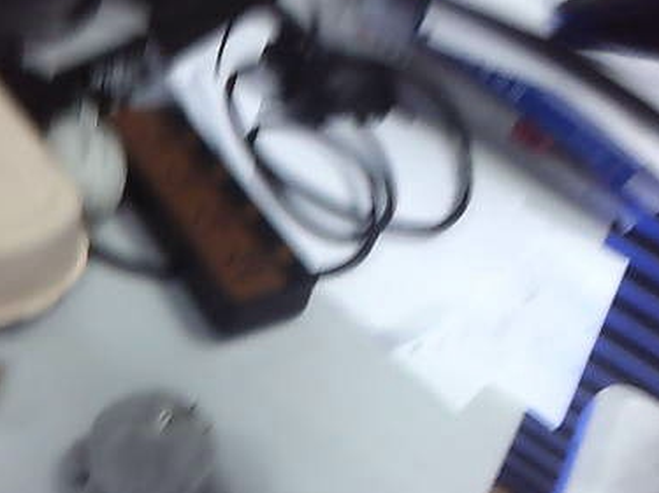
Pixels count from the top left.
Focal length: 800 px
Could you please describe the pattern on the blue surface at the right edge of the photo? It has alternating blue and dark stripes.
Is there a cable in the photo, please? Yes, there is.
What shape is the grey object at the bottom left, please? Roughly round.
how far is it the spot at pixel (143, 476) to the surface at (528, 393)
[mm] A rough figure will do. 289 mm
